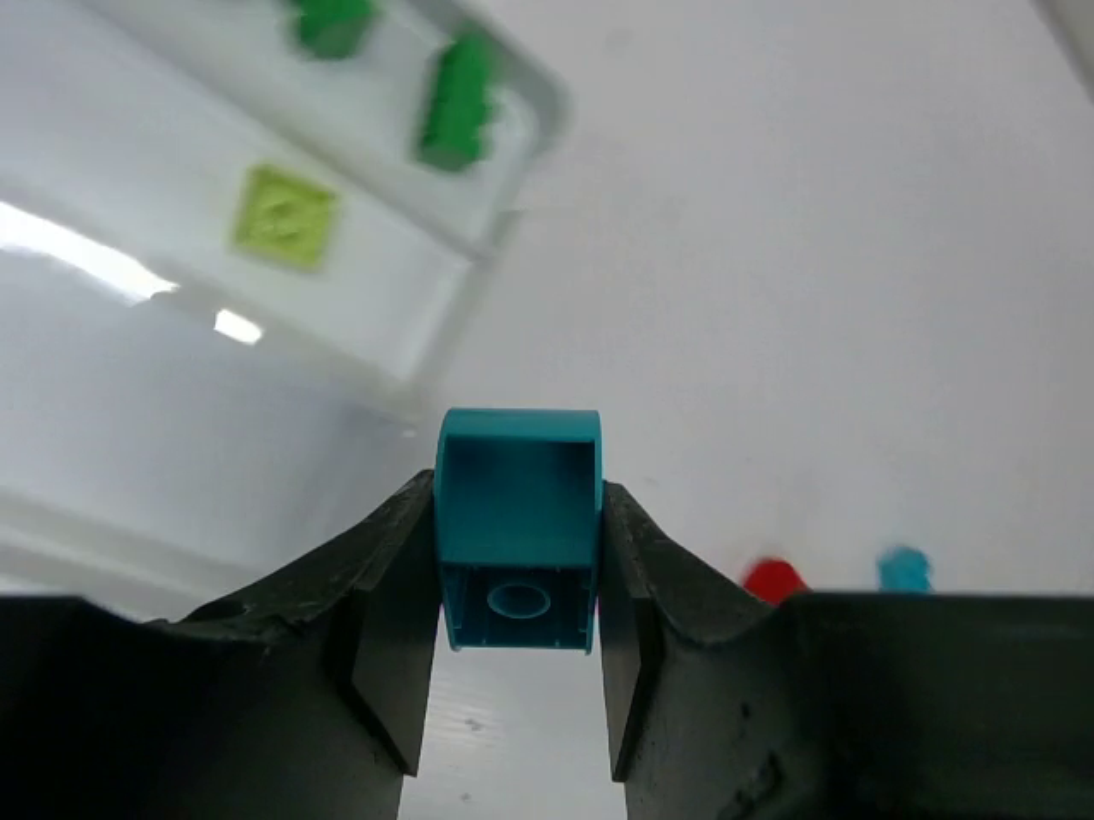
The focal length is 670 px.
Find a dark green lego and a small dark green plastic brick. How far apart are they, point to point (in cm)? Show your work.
Dark green lego: at (453, 144), depth ≈ 27.7 cm
Small dark green plastic brick: at (332, 26), depth ≈ 24.3 cm
Offset in the image plane ≈ 5.0 cm
Depth offset = 27.7 − 24.3 = 3.4 cm
Straight-line distance = √(offset in the image plane² + depth offset²) = √(5.0² + 3.4²) = 6.0 cm
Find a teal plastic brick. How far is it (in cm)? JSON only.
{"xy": [518, 486], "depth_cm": 13.2}
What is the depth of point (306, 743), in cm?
6.5
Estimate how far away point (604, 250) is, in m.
0.357
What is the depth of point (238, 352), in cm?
27.4
